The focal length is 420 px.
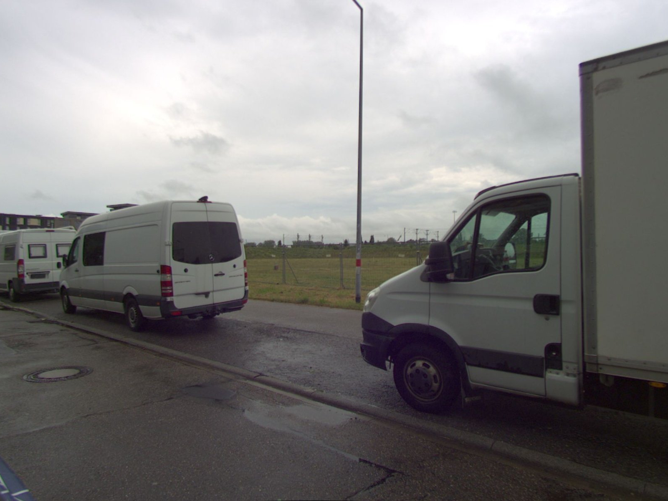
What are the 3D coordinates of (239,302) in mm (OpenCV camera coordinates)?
(-1982, 1049, 8607)

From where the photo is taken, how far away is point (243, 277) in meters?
8.80

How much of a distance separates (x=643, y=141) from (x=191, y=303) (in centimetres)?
701

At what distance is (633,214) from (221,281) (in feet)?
22.7

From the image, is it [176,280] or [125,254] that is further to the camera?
[125,254]

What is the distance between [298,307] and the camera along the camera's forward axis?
11.7 meters

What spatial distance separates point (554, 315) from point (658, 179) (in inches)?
45.7

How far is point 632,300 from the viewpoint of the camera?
2966mm

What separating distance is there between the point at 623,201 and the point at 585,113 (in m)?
0.75

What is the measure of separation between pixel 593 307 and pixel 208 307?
6.61 metres

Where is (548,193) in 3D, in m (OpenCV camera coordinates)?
(1.75, -0.45, 3.49)

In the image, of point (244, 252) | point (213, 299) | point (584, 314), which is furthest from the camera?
point (244, 252)

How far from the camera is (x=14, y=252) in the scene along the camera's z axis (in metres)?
13.6

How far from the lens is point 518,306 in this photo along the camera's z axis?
3542 millimetres

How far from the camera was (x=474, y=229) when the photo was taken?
3.82 m

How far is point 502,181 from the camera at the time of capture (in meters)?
3.69

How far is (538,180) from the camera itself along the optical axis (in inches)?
142

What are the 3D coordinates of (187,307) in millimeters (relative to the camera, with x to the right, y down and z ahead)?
(-2782, 1041, 7744)

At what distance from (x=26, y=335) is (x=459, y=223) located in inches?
345

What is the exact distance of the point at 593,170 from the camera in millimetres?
3747

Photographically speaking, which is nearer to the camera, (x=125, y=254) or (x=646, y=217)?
(x=646, y=217)

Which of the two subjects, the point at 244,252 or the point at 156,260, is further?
the point at 244,252

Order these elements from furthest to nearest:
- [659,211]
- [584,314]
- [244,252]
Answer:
1. [244,252]
2. [584,314]
3. [659,211]
